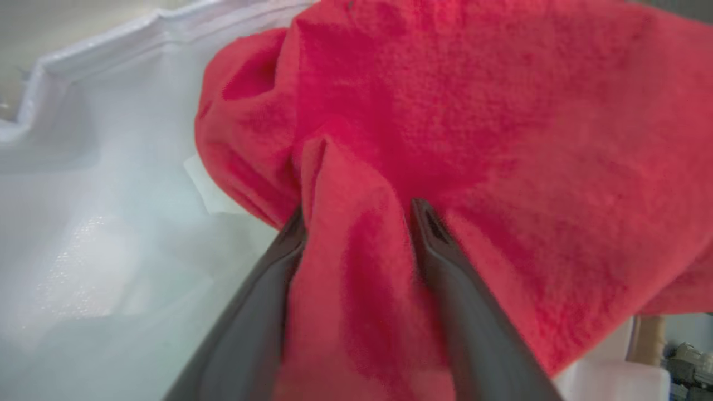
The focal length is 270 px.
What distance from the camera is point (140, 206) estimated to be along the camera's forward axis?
123 millimetres

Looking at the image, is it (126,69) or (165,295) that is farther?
(165,295)

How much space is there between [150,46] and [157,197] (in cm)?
6.9

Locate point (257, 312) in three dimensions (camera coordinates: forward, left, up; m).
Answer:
(0.062, 0.024, -0.029)

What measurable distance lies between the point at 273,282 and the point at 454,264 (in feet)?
0.160

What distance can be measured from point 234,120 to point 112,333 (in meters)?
0.116

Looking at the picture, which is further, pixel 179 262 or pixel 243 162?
pixel 179 262

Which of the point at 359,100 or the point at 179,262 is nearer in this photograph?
the point at 359,100

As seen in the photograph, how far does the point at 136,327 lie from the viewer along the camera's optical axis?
120 mm

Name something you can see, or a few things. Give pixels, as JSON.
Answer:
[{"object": "red garment", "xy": [501, 140]}]

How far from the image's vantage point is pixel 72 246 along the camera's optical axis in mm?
108

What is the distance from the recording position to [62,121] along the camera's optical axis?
85 millimetres

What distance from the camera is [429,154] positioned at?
10.4 cm

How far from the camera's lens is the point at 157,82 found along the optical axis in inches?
3.95

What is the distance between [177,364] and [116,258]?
0.189ft

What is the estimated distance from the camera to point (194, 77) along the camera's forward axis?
10.9 centimetres

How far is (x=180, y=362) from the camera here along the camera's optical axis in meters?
0.124

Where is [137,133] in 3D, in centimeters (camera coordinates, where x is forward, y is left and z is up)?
(11.0, 9.2, 2.3)
